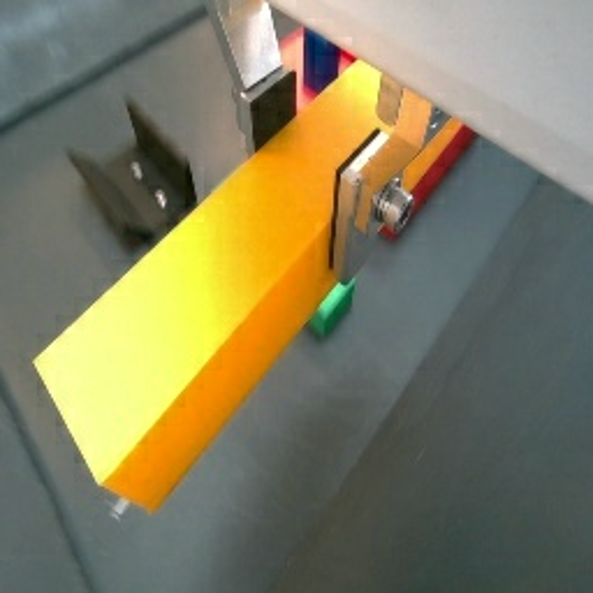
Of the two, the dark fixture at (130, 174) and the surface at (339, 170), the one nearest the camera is the surface at (339, 170).
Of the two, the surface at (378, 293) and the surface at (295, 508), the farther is the surface at (378, 293).
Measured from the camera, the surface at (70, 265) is 39 cm away.
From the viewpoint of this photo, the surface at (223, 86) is 53 cm away.
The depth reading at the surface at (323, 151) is 15 cm.
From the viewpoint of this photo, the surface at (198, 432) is 12 cm away.
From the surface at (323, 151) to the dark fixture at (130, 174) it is 36 cm.
